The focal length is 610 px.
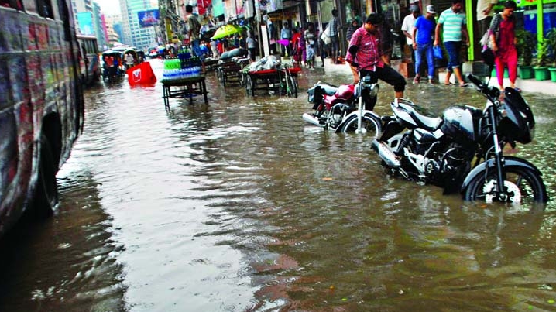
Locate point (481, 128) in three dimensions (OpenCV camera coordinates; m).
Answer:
(1.80, -0.24, 5.47)

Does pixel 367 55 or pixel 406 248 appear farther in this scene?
pixel 367 55

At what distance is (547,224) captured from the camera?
192 inches

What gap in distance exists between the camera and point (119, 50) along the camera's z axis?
44152 mm

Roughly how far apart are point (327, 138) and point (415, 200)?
3740 millimetres

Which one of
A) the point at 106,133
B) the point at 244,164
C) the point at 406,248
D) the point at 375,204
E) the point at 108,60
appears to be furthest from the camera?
the point at 108,60

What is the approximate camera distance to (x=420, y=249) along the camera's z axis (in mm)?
4571

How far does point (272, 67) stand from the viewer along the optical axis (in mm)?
16184

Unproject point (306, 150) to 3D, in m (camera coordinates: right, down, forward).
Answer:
(0.40, -0.08, 8.79)

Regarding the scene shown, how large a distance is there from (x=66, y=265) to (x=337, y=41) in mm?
20246

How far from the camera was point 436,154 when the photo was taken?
20.0 feet

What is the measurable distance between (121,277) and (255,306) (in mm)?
1204

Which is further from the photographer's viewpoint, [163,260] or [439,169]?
[439,169]

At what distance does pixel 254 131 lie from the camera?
1105 centimetres

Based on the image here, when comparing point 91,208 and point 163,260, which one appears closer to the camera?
point 163,260

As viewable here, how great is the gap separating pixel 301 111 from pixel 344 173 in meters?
6.07

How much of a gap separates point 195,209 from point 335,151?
2.92m

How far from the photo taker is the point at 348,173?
7210 mm

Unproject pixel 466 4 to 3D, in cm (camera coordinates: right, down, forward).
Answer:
(474, -382, 1551)

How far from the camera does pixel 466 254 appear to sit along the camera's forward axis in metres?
4.41

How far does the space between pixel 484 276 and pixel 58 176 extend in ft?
21.5

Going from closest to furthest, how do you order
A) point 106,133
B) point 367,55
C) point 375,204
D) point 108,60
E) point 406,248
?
point 406,248
point 375,204
point 367,55
point 106,133
point 108,60

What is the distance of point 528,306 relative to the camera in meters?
3.56
